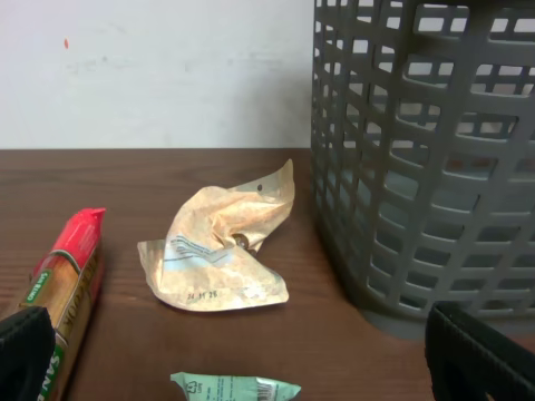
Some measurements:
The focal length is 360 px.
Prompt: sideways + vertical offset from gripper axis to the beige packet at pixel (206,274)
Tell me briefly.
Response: Go 0.01 m left and 0.12 m down.

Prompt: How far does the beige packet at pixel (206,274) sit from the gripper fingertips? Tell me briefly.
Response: Something like 0.21 m.

